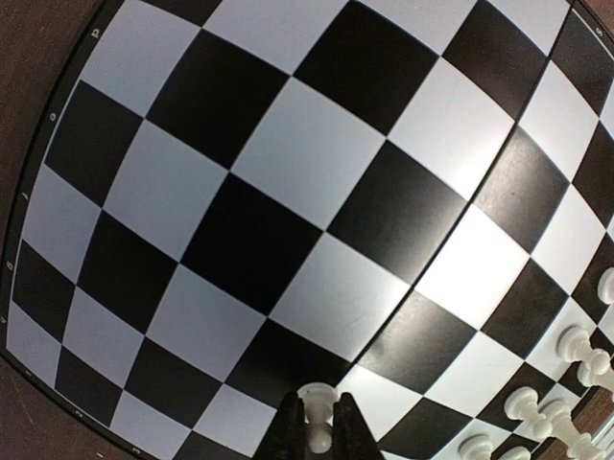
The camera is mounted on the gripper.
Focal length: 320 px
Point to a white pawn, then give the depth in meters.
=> (314, 393), 0.097 meters
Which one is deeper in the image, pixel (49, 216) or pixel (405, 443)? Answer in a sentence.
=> I'd go with pixel (405, 443).
